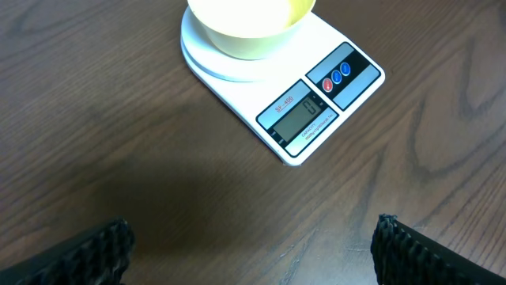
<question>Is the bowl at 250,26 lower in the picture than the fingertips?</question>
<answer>No.</answer>
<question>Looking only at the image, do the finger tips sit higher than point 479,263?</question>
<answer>Yes.</answer>
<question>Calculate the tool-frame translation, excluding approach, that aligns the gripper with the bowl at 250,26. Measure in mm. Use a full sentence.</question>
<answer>It's 5 millimeters to the left and 64 millimeters up in the gripper's frame.</answer>
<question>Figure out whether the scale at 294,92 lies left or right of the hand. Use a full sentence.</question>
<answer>In this image, the scale at 294,92 sits on the gripper's right.</answer>
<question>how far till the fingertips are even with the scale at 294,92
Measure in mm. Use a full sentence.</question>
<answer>Depth-wise, along the approach, the scale at 294,92 lies in front of the fingers by 189 millimeters.</answer>
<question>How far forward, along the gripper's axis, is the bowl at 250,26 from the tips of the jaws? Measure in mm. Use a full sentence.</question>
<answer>The forward distance from the fingertips along the gripper's pointing direction to the bowl at 250,26 is 215 millimeters.</answer>
